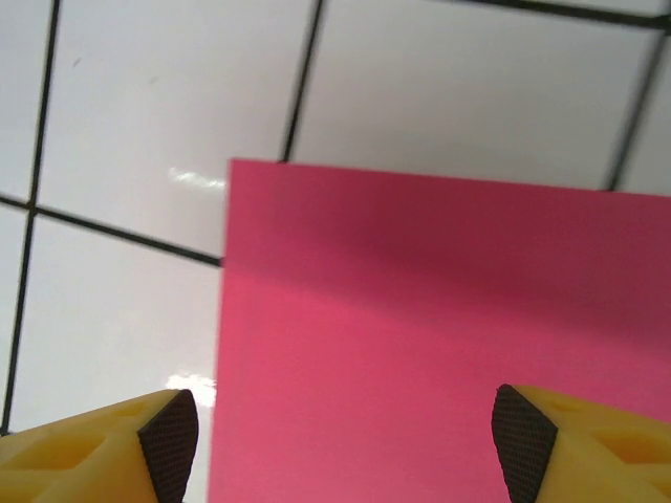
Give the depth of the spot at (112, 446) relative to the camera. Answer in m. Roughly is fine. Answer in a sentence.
Seen from the camera, the spot at (112, 446) lies at a depth of 0.07 metres.

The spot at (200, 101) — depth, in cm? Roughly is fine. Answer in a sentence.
Measured from the camera, the spot at (200, 101) is 14 centimetres away.

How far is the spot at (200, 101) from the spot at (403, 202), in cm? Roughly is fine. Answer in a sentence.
Going straight from the spot at (200, 101) to the spot at (403, 202) covers 8 centimetres.

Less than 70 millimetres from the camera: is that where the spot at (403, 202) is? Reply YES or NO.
NO

